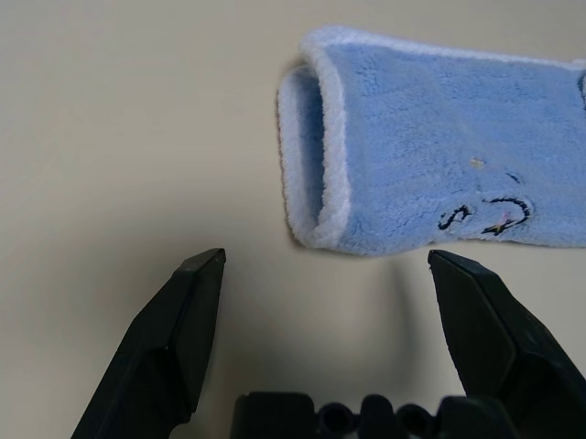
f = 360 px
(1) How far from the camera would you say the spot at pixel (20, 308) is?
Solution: 105 mm
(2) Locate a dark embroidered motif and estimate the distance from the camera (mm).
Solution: (485, 211), 140 mm
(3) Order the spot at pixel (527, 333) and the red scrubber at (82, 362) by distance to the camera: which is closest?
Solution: red scrubber not found
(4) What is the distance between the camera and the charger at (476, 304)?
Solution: charger not found
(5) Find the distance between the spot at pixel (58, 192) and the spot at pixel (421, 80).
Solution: 158 mm
